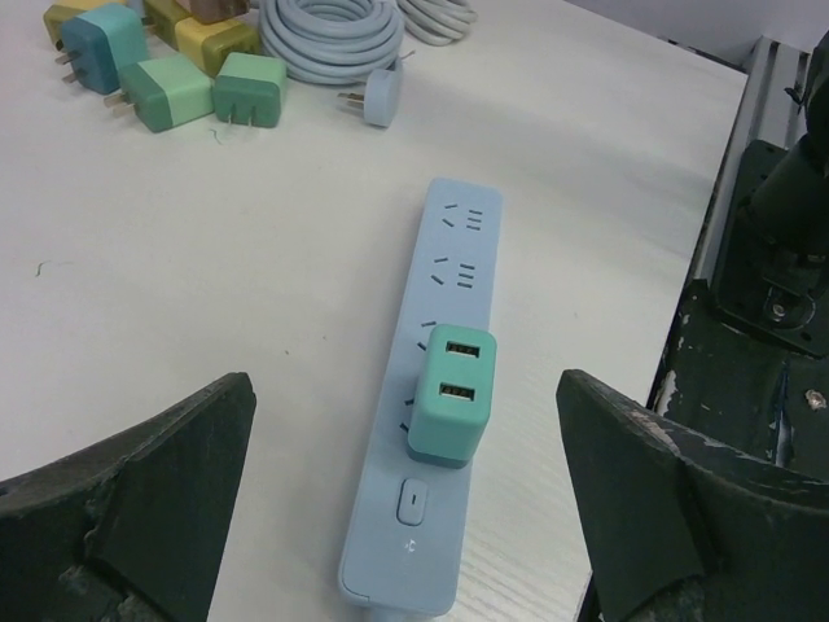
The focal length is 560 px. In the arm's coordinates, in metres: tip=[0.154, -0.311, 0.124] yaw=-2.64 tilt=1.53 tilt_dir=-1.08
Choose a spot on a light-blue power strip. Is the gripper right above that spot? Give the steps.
Light-blue power strip: at (402, 557)
Going straight down, the gripper lands at: (381, 495)
Offset right in the image ≈ 0.008 m
Offset up in the image ≈ -0.023 m
Image right, in the arm's axes = (cos(yaw), sin(yaw)) = (cos(-2.64), sin(-2.64)) = (-0.877, -0.481)
Image up, in the arm's axes = (-sin(yaw), cos(yaw)) = (0.481, -0.877)
Move = offset right × image right + offset up × image up = 0.008 × (-0.877, -0.481) + (-0.023) × (0.481, -0.877) = (-0.018, 0.016) m
Target = tip + move = (0.154, -0.311) + (-0.018, 0.016) = (0.136, -0.295) m
Distance to move = √((-0.018)² + 0.016²) = 0.024 m
Lined up (within 0.02 m)? 0.024 ≥ 0.02, so no
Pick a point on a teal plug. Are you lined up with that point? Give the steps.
Teal plug: at (451, 408)
Going straight down, the gripper lands at: (381, 495)
Offset right in the image ≈ 0.019 m
Offset up in the image ≈ 0.014 m
Image right, in the arm's axes = (cos(yaw), sin(yaw)) = (cos(-2.64), sin(-2.64)) = (-0.877, -0.481)
Image up, in the arm's axes = (-sin(yaw), cos(yaw)) = (0.481, -0.877)
Move = offset right × image right + offset up × image up = 0.019 × (-0.877, -0.481) + 0.014 × (0.481, -0.877) = (-0.010, -0.021) m
Target = tip + move = (0.154, -0.311) + (-0.010, -0.021) = (0.144, -0.332) m
Distance to move = √((-0.010)² + (-0.021)²) = 0.023 m
Lined up (within 0.02 m)? 0.023 ≥ 0.02, so no
